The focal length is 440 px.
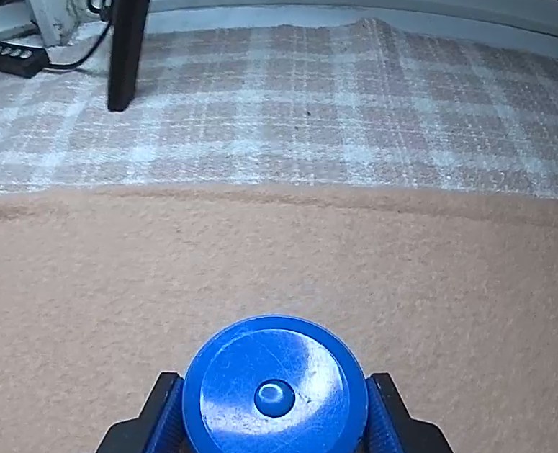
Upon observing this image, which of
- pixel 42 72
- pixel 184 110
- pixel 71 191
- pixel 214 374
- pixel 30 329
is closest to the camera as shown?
pixel 214 374

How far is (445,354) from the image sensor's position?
0.135 m

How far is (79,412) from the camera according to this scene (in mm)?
124

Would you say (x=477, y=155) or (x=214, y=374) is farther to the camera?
(x=477, y=155)

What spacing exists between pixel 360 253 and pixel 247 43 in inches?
6.49

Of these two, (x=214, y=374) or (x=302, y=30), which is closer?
(x=214, y=374)

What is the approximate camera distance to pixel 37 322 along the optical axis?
0.144 m

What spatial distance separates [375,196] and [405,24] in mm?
167

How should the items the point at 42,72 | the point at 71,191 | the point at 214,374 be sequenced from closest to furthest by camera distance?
the point at 214,374 → the point at 71,191 → the point at 42,72

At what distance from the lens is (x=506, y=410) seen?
0.122 m

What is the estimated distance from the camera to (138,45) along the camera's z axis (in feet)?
0.678

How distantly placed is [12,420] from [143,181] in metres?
0.111

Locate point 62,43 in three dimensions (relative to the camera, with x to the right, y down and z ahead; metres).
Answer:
(-0.154, -0.135, 0.274)

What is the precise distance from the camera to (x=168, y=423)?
0.318 ft

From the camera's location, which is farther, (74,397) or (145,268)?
(145,268)

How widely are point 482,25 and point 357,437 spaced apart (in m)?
0.299

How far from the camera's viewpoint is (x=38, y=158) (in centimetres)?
20.0

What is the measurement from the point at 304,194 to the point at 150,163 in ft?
0.236

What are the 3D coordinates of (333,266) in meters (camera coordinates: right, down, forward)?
(0.019, 0.014, 0.157)

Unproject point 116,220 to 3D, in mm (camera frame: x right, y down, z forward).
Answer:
(-66, -3, 172)

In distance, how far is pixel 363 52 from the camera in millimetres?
246

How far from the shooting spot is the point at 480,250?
0.160 meters

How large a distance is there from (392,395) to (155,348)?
0.078m
